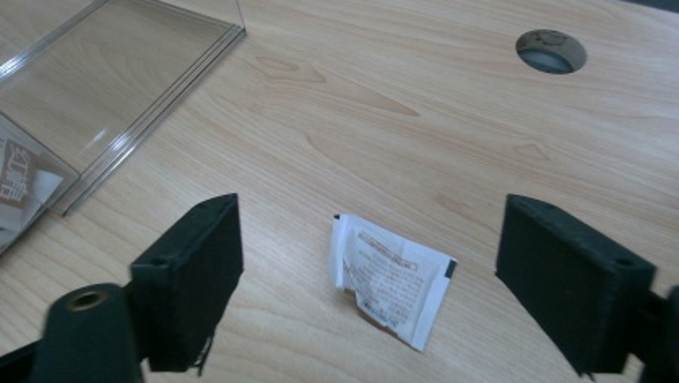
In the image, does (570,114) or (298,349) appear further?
(570,114)

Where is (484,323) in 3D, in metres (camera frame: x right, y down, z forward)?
(0.070, 0.064, 0.169)

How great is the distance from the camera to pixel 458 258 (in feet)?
0.609

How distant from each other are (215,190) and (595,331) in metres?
0.194

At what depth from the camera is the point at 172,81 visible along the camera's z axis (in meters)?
0.263

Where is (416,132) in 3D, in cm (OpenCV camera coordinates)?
(5.0, -3.9, 23.0)

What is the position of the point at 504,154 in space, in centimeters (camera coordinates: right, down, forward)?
(10.2, -2.3, 21.8)

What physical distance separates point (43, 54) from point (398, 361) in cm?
35.4

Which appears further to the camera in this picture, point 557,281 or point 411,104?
point 411,104

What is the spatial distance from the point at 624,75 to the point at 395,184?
0.621 ft

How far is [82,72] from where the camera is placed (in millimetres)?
274

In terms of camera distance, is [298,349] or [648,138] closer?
[298,349]

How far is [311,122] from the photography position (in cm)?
23.8

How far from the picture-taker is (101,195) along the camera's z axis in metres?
0.216

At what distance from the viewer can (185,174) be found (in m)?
0.221

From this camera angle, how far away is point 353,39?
0.278m

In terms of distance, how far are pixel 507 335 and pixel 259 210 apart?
0.145 m

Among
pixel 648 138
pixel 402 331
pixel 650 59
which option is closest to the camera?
pixel 402 331

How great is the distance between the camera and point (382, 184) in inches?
8.30

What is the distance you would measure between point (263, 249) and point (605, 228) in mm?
187

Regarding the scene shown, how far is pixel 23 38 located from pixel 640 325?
42.8 centimetres

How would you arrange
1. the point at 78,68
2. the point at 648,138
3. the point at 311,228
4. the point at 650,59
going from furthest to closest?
the point at 78,68 → the point at 650,59 → the point at 648,138 → the point at 311,228

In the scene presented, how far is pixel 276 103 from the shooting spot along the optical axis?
0.813ft
